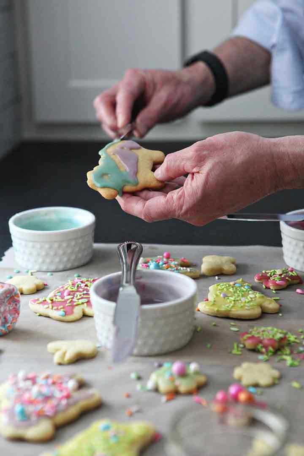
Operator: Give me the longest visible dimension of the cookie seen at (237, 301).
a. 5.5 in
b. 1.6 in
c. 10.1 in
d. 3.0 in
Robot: d. 3.0 in
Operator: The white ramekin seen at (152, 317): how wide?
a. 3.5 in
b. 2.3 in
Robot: a. 3.5 in
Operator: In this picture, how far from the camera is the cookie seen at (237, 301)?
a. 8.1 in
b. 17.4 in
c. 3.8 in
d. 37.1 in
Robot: d. 37.1 in
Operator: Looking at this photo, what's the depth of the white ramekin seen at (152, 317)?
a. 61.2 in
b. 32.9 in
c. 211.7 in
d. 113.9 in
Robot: b. 32.9 in
